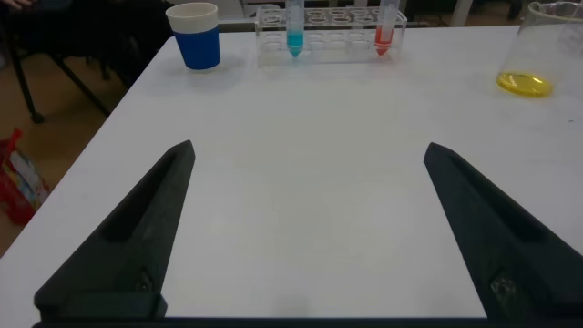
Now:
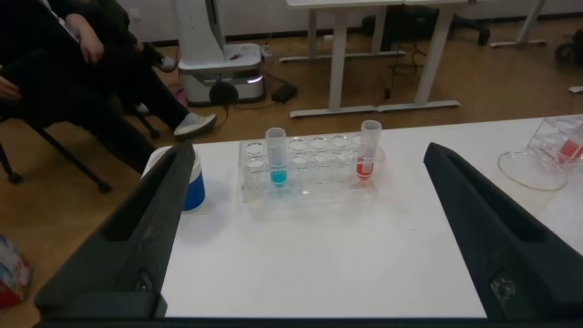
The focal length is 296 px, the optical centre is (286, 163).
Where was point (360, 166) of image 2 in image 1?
[379, 32]
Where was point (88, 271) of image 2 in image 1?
on the gripper
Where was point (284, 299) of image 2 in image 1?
[295, 128]
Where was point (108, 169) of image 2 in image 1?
hidden
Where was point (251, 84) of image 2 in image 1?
hidden
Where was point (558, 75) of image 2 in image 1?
out of view
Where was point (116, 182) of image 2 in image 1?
hidden
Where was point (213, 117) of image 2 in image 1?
hidden
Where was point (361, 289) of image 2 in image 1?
[374, 124]
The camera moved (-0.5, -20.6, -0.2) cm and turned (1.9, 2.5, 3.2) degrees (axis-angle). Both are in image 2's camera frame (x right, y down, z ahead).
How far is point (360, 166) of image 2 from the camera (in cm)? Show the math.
Same point in image 1: (379, 32)
Lens distortion: small
With the camera's turn undone = (379, 32) rotated by (-1.9, -2.5, -3.2) degrees = (357, 41)
Disparity in y = 41 - 166 = -125 px
Pixels from centre = 41 - 163 = -122 px
Depth = (focal length * move down - pixels from centre * move ahead) / disparity = (296 * (-20.6) - (-122) * (-0.2)) / (-125) = (-6097.6 - 24.4) / (-125) = -6122 / (-125) = 49.0 cm
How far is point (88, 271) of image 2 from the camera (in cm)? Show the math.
Same point in image 1: it moves with the camera, so can't triangulate
Depth ≈ 8.2 cm
